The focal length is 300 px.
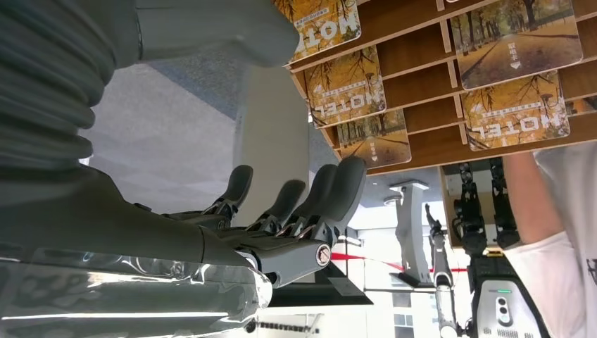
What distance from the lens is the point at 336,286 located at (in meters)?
0.573
